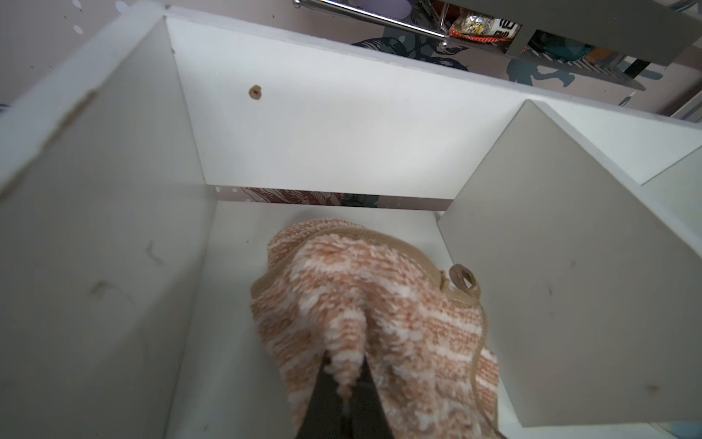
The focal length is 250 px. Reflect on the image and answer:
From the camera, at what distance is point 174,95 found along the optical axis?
10.4 centimetres

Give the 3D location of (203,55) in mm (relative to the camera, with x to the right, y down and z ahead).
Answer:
(-60, -62, 103)

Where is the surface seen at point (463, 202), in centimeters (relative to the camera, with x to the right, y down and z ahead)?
(8.8, -0.8, 18.7)

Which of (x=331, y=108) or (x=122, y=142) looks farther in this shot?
(x=331, y=108)

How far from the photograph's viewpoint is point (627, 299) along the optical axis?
0.308ft

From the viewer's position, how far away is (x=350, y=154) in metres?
0.150

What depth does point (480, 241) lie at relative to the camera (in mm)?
169

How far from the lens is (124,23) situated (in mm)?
83

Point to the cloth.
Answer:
(364, 300)

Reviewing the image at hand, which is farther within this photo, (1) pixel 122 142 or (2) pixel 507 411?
(2) pixel 507 411

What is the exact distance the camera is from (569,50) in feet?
0.777

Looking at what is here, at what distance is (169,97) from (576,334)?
0.201 meters

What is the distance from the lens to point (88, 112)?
0.200ft

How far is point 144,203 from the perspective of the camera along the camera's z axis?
0.287 feet

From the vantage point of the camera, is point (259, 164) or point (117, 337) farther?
point (259, 164)

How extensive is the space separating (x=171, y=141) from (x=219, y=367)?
10.6 cm

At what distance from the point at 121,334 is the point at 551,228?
0.598 ft

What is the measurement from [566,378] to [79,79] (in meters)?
0.206
